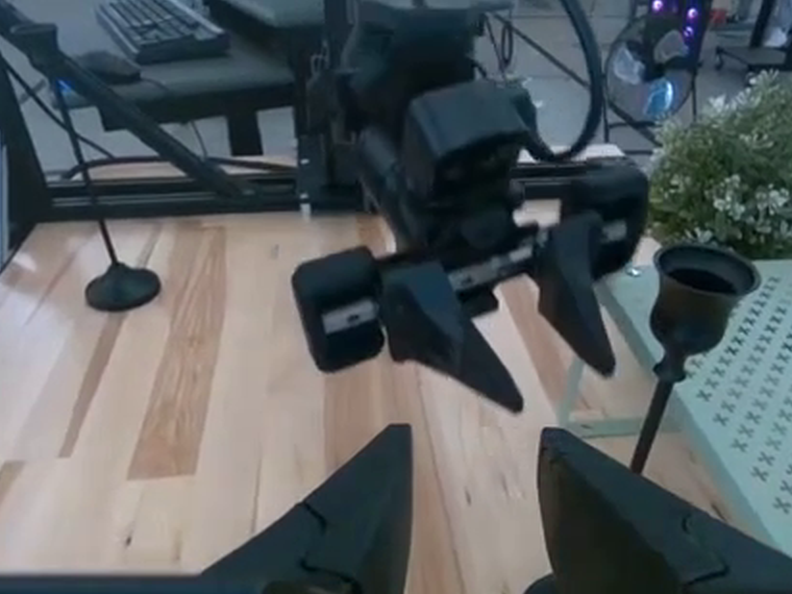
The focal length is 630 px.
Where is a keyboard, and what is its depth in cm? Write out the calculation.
Position in the image: (158, 27)
Endpoints: (106, 30), (223, 30)
Apparent size = 223 - 106 = 117 px
True size ≈ 19.4 cm
Depth = focal length * true size / apparent size = 630 * 19.4 / 117 = 104.5 cm
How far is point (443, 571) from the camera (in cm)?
36.4
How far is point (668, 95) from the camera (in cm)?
314.8
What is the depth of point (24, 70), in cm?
66.8
